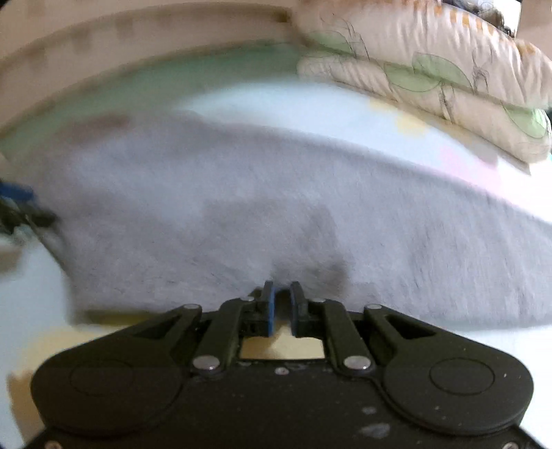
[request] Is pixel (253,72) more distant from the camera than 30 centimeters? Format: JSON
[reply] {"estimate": true}
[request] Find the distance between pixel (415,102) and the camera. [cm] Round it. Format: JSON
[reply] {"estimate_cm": 44}
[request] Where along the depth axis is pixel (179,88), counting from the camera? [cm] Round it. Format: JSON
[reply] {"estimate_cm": 51}
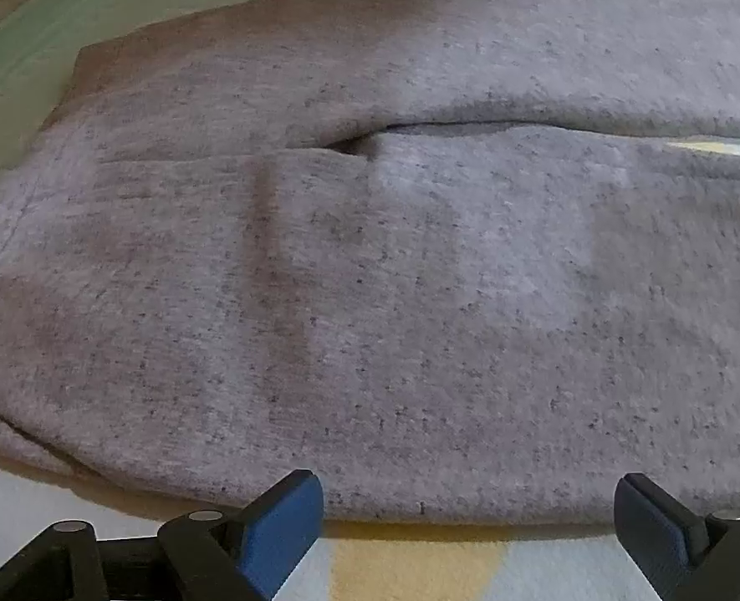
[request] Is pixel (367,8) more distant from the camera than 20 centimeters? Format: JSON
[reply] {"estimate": true}
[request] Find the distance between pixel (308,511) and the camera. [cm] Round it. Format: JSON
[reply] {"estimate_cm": 13}
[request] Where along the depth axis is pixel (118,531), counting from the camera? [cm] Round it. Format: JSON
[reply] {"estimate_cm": 23}
